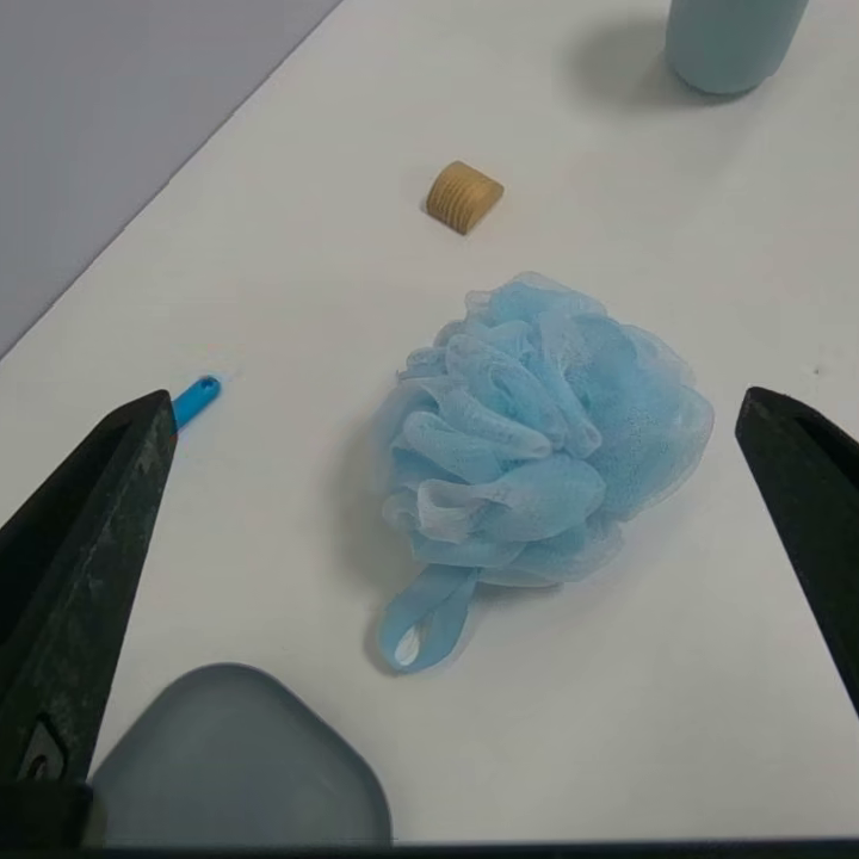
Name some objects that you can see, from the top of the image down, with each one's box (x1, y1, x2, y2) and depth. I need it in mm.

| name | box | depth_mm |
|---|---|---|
| small wooden cylinder | [426, 161, 503, 235] | 435 |
| light blue bath pouf | [375, 273, 713, 673] | 286 |
| blue plastic stick | [173, 376, 222, 434] | 430 |
| gray plastic tray | [93, 665, 391, 847] | 365 |

